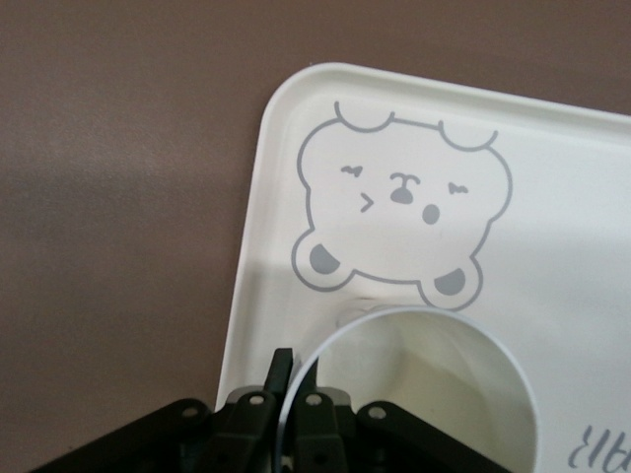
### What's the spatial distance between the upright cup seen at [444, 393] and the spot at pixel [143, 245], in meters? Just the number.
0.159

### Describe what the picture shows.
A black gripper holds the rim of a white cup over a white tray with a cartoon face printed on it, on a brown surface.

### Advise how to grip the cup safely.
Pinch its rim gently and keep it level so it doesn't tip or deform.

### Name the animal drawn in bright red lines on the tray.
The lines are grey; it looks like a bear.

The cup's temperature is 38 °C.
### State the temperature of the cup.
38 °C

